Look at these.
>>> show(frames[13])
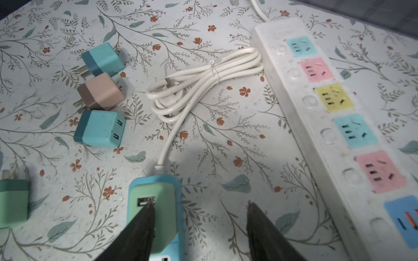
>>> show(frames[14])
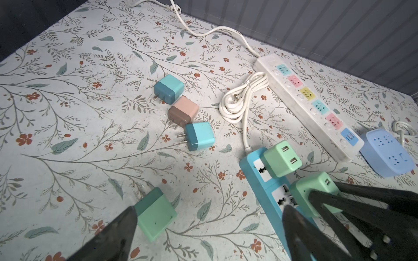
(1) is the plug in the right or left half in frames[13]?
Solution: left
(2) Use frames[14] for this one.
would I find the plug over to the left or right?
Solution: right
